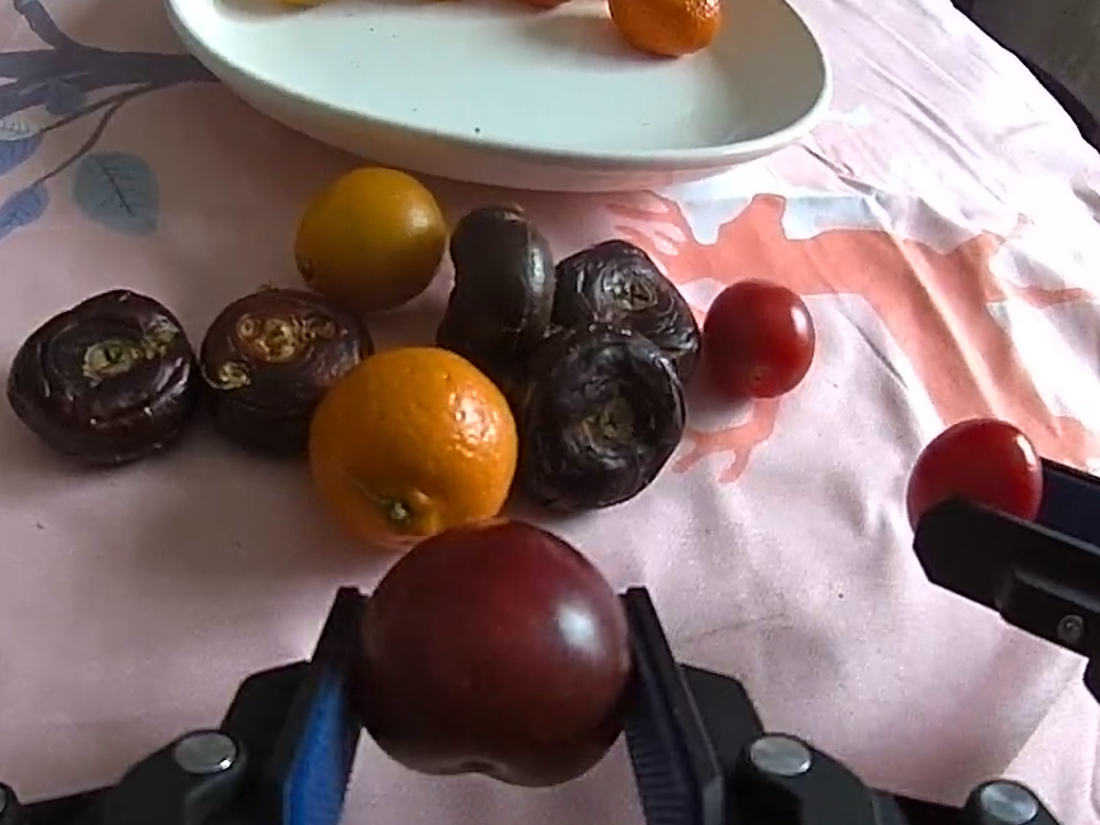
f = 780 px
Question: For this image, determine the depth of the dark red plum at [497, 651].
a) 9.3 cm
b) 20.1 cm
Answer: a

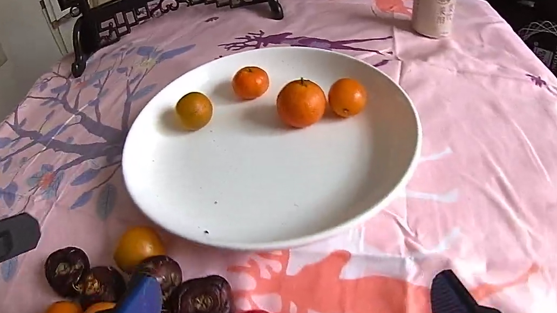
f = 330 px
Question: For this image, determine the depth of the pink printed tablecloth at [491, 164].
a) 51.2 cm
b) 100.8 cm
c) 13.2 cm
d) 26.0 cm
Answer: d

